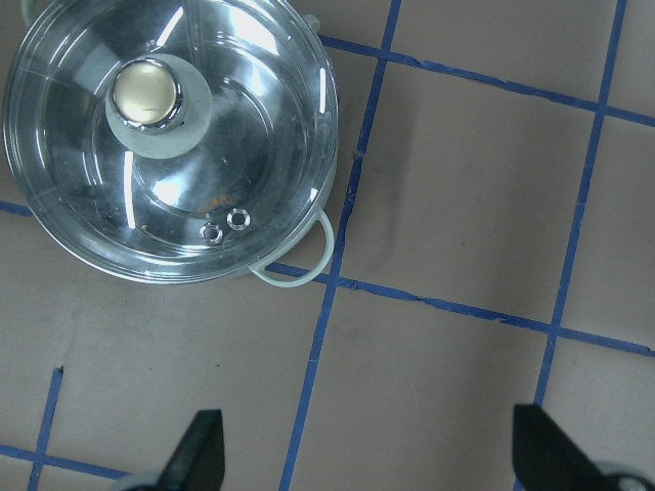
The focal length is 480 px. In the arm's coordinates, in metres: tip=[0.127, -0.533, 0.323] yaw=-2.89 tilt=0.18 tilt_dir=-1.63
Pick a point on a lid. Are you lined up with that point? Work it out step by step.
Lid: at (171, 123)
Spot straight below the gripper: (327, 325)
Gap right in the image ≈ -0.101 m
Gap up in the image ≈ 0.146 m
Image right, in the arm's axes = (cos(yaw), sin(yaw)) = (cos(-2.89), sin(-2.89)) = (-0.969, -0.249)
Image up, in the arm's axes = (-sin(yaw), cos(yaw)) = (0.249, -0.969)
Move = gap right · image right + gap up · image up = -0.101 · (-0.969, -0.249) + 0.146 · (0.249, -0.969) = (0.134, -0.116) m
Goal = tip + move = (0.127, -0.533) + (0.134, -0.116) = (0.261, -0.649) m
Length of the move = √(0.134² + (-0.116)²) = 0.177 m
Lined up (within 0.02 m)? 0.177 ≥ 0.02, so no
